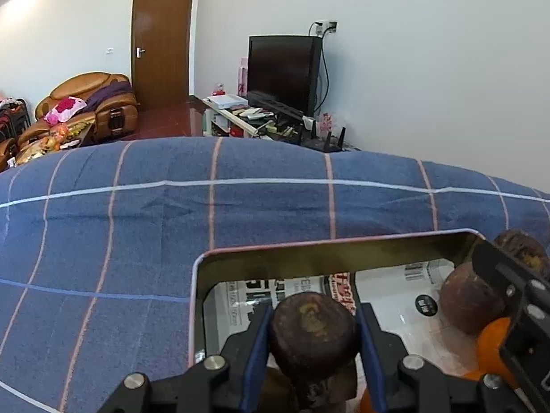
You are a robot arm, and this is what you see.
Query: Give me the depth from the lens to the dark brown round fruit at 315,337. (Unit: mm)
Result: 98 millimeters.
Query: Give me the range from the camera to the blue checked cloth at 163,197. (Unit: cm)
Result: 18.3 centimeters.
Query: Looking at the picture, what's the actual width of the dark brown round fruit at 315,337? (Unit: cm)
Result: 3.4 centimeters.
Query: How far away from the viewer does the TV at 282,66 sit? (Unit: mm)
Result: 1346 millimeters.
